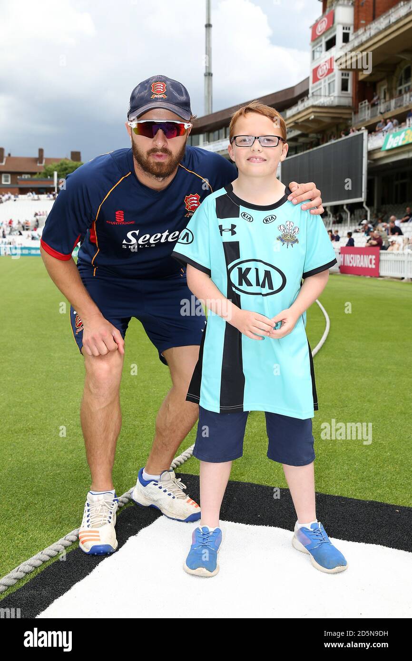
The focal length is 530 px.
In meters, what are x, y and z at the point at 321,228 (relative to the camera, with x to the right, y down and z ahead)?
(0.53, -0.47, 2.43)

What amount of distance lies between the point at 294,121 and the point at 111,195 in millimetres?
41396

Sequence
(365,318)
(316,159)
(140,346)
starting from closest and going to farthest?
(140,346) < (365,318) < (316,159)

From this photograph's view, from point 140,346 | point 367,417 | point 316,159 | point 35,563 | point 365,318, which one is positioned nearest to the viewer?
point 35,563

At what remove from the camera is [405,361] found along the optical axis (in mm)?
6445

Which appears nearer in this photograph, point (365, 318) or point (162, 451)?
point (162, 451)

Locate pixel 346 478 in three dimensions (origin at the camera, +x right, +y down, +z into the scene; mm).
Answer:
(860, 907, 3244)

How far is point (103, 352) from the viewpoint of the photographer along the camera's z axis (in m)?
2.72

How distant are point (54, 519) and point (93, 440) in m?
0.45

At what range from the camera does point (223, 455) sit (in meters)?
2.38

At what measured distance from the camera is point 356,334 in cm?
827

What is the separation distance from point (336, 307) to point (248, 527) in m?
9.29

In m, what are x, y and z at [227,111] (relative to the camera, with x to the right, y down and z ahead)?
(2.39, -24.71, 59.75)

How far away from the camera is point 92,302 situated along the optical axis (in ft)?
9.43

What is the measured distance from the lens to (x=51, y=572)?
2.26 metres

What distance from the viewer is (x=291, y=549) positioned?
8.14ft

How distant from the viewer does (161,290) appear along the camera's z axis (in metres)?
3.14

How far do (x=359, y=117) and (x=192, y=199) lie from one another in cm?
3772

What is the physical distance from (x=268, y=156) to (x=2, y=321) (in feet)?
27.3

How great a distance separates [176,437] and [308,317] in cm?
708

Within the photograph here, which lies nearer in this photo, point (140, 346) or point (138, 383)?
point (138, 383)

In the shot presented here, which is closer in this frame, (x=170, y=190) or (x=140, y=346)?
(x=170, y=190)

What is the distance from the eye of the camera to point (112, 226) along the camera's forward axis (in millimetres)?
2789
